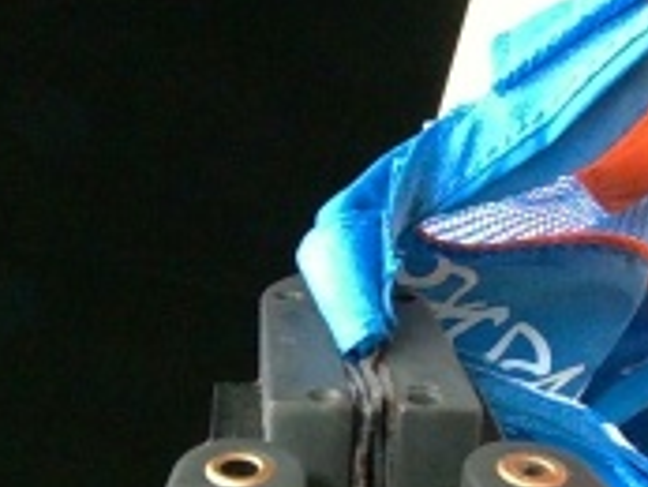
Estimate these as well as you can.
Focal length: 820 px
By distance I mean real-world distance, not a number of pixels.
What's the spatial distance between point (170, 331) and point (447, 58)?
=> Point (170, 331) and point (447, 58) are 62.3 centimeters apart.
Camera-to-point (73, 13) range?
=> The camera sees point (73, 13) at a depth of 113.3 centimeters.
distance from camera to point (230, 103)?
=> The camera sees point (230, 103) at a depth of 123.8 centimeters.
Along the viewing direction, how far away is point (447, 58)?
=> The camera is separated from point (447, 58) by 133.3 centimeters.
Next: point (455, 451) or point (136, 31), which is closer to the camera?
=> Comparing point (455, 451) and point (136, 31), the smaller distance from the camera belongs to point (455, 451).
Find the distance between point (297, 410) and the camera.
=> The camera sees point (297, 410) at a depth of 8.1 centimeters.
In three-dimensional space, how far apart are point (297, 410) and point (136, 31)?
=> distance from point (297, 410) to point (136, 31) is roughly 116.5 centimeters
